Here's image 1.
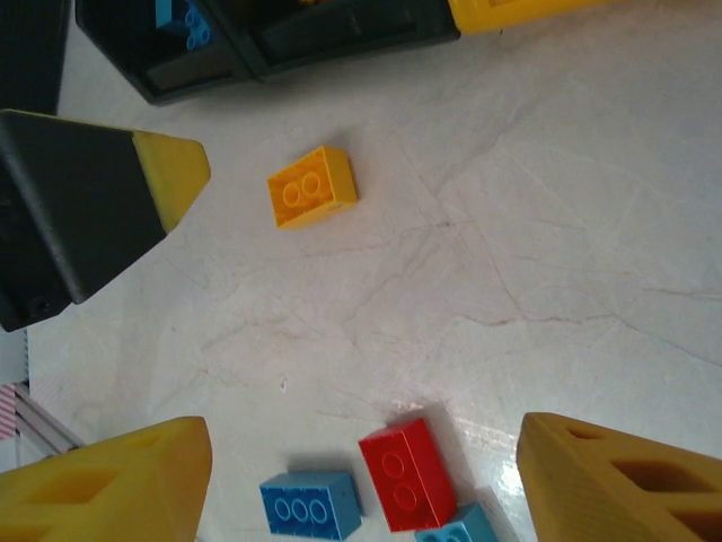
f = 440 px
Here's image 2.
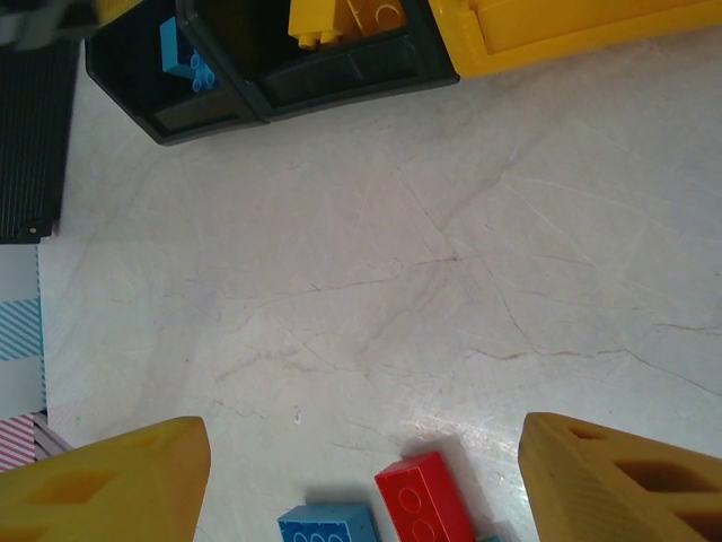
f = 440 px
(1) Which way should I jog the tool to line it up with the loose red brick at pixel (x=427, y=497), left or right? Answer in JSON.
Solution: {"result": "right"}
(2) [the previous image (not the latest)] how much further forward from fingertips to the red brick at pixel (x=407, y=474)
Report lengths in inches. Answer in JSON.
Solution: {"result_in": 3.3}
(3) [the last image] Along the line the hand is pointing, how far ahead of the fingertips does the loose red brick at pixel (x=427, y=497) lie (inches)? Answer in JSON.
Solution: {"result_in": 3.1}
